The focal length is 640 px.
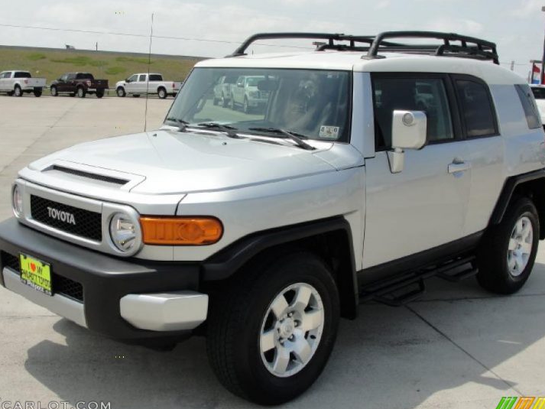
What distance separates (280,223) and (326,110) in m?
1.02

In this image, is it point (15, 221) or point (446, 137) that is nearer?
point (15, 221)

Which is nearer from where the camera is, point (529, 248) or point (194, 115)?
point (194, 115)

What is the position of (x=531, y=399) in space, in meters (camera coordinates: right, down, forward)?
(1.50, 1.13, 3.74)

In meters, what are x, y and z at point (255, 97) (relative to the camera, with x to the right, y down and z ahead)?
(-0.12, -0.73, 4.40)

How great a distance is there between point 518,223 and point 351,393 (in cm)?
262

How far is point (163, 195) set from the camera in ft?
10.3

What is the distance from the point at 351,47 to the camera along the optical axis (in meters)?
5.63

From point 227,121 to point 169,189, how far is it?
54.8 inches

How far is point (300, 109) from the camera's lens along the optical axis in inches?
163

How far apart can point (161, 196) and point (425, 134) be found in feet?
5.40

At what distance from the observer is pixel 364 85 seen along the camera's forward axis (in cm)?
405

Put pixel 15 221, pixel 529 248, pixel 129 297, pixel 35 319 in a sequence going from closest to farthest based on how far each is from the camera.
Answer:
pixel 129 297, pixel 15 221, pixel 35 319, pixel 529 248

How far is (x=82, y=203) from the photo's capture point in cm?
331

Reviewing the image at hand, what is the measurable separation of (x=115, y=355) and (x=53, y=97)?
126ft

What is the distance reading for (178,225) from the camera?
10.2 feet

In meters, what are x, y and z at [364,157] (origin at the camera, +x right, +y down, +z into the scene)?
(0.56, -0.29, 3.93)

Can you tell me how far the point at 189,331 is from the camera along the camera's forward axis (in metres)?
3.20

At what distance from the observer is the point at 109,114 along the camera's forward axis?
26138 mm

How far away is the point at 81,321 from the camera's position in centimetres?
321

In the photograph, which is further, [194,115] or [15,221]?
[194,115]

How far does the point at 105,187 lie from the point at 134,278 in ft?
1.82

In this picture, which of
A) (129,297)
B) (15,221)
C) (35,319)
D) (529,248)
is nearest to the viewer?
(129,297)
